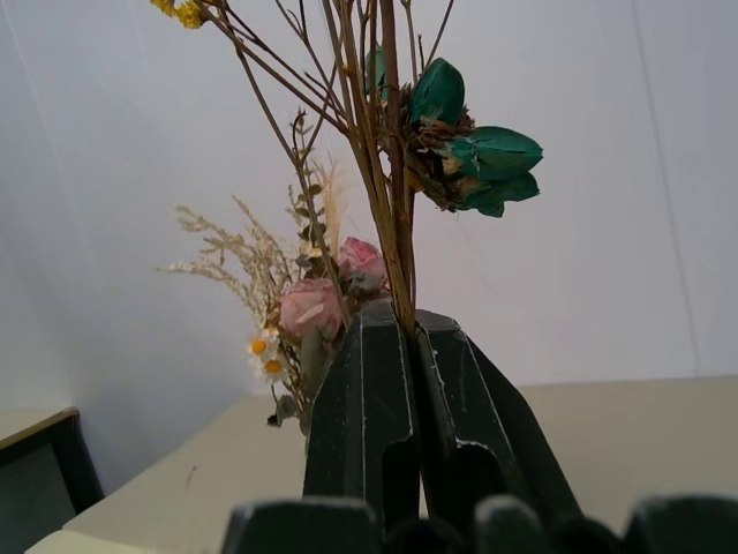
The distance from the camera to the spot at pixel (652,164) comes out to 53.8 cm.
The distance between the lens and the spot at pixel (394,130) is 8.9 cm.
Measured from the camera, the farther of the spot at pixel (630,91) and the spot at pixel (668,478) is the spot at pixel (630,91).
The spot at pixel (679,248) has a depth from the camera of 54.9 cm.
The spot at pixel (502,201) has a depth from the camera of 9.8 cm.
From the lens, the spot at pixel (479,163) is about 9.3 cm away.
